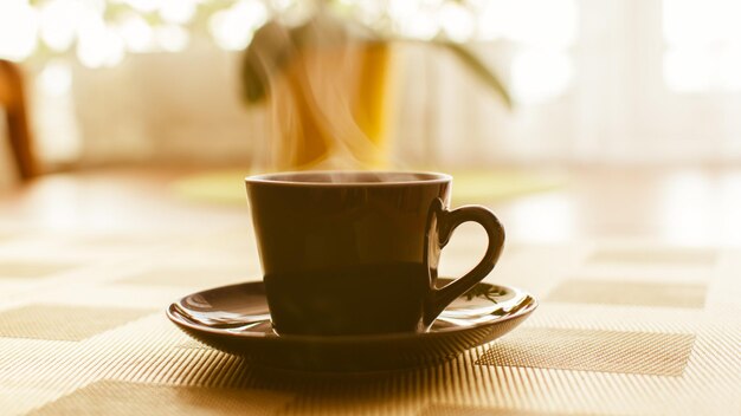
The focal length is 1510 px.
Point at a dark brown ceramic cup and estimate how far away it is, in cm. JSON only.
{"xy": [360, 249], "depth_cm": 57.9}
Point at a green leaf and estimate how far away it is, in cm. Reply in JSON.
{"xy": [481, 71], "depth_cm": 162.8}
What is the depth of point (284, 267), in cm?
59.1
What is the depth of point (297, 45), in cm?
165.4
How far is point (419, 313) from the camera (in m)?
0.598
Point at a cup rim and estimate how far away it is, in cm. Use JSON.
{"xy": [309, 173], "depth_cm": 61.8}
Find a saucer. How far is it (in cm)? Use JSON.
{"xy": [345, 353], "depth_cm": 54.5}
